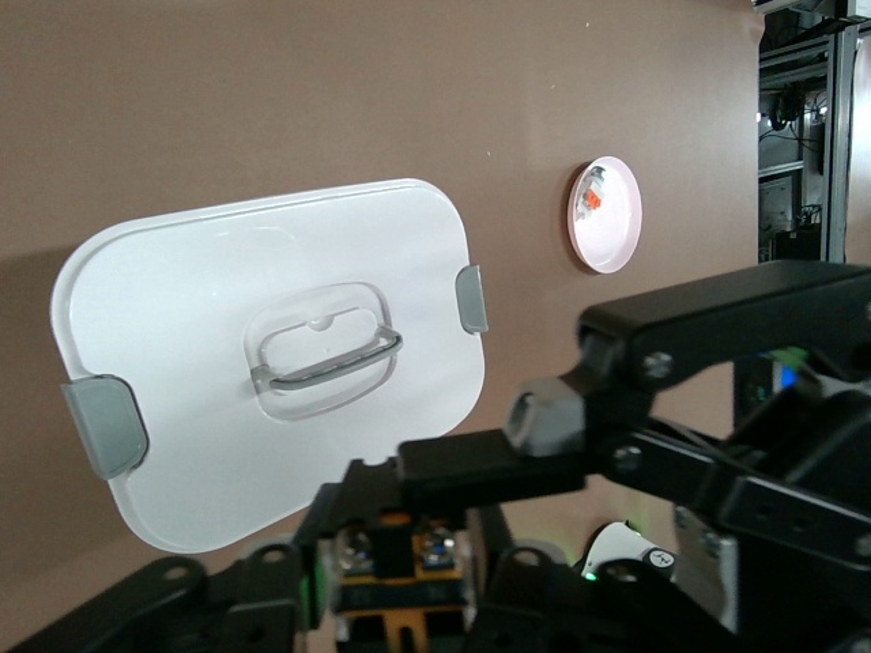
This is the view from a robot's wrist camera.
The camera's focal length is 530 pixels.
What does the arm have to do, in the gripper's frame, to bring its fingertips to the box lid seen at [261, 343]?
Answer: Travel 11.9 centimeters to the left, 3.5 centimeters up and 22.1 centimeters forward.
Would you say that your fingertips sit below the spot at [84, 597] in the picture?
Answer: No.
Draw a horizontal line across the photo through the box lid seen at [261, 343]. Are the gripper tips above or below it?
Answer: The gripper tips appear below the box lid seen at [261, 343] in the photo.
